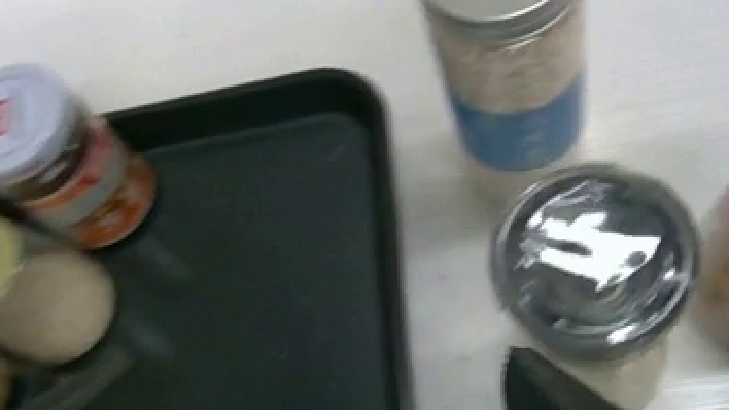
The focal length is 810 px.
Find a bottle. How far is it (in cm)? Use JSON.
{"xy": [29, 295], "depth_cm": 38.6}
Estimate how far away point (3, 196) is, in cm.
40.6
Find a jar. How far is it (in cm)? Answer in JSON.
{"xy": [598, 250], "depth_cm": 24.8}
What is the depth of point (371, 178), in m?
0.426
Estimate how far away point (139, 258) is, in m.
0.449
